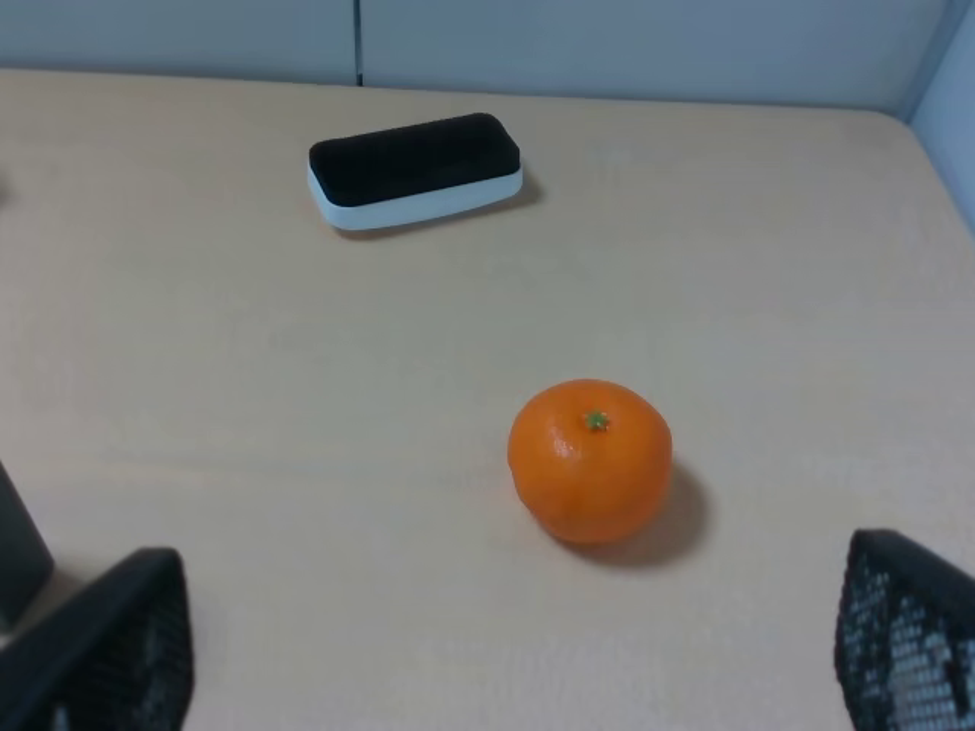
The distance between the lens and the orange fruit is 39.9 centimetres.
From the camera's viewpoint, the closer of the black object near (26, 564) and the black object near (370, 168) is the black object near (26, 564).
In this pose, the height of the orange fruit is 5.7 centimetres.
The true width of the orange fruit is 7.3 centimetres.
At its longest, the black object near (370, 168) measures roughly 12.5 centimetres.
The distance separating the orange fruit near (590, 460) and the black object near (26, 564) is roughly 23.4 centimetres.
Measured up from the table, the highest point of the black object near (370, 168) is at 3.0 centimetres.
